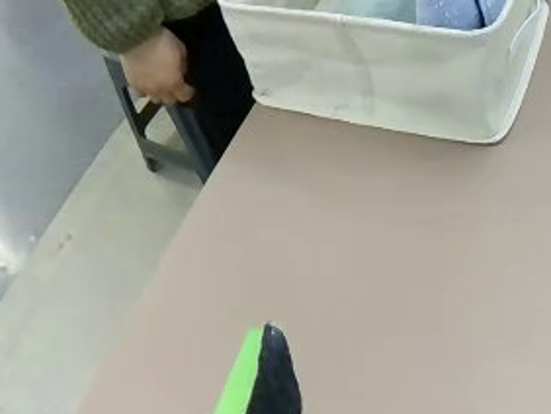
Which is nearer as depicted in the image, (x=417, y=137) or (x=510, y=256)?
(x=510, y=256)

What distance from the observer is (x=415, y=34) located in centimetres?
56.1

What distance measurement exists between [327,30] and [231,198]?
0.19 m

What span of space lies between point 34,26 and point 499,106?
2.39 metres

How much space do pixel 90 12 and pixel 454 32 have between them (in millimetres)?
412

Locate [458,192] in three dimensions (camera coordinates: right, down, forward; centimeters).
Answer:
(16.3, -1.2, 62.0)

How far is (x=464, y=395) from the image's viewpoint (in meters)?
0.52

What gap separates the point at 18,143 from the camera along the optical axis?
87.37 inches

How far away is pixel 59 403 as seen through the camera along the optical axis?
161.1cm

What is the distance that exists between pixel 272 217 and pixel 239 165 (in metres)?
0.08

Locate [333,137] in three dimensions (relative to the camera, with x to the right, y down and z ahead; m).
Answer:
(0.056, -0.068, 0.695)

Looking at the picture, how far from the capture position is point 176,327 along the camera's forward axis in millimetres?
624

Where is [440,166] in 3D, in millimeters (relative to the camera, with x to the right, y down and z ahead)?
(152, -36, 640)

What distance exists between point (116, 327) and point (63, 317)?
0.17 metres

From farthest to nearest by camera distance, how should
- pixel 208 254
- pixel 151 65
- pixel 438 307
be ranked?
pixel 151 65
pixel 208 254
pixel 438 307

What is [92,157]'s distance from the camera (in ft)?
6.84

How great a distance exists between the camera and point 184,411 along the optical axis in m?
0.58

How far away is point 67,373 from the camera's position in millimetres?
1653

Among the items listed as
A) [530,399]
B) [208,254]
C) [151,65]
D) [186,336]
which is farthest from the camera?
[151,65]

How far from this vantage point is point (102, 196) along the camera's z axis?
6.425ft

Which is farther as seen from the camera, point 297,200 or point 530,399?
point 297,200

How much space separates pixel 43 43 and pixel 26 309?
1143 mm

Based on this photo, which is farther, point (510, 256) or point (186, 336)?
point (186, 336)
